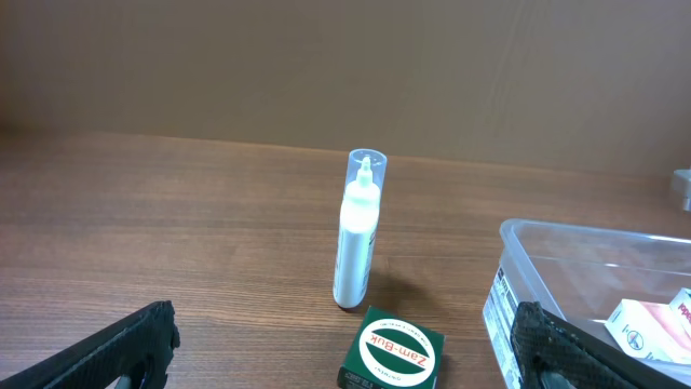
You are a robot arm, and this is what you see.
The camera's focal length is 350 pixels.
> What is the fingertip distance to the container at (574,268) in cm? Tell me briefly.
Around 29.7 centimeters, I'd say.
> What's the sideways correction so the jaws line up with the small spray bottle at (365,173) in cm? Tell me briefly.
1.5 centimeters right.
> What is the lateral distance, with direction, from the gripper tips to the small green Zam-Buk box at (394,354) in cm? Tell me briefly.
Close to 3.6 centimeters right.
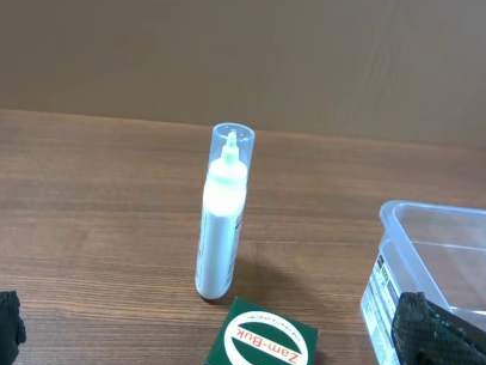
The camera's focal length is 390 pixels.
> What is the fingertip distance to the small spray bottle at (231,148) in cm? Tell me briefly.
Around 18.3 centimeters, I'd say.
> What's the sideways correction so the jaws line up with the small green Zam-Buk box at (263,351) in cm? Tell me briefly.
3.6 centimeters right.
> What is the lateral distance, with direction, from the gripper tips to the container at (462,255) in cm? Tell me briefly.
Close to 20.3 centimeters right.
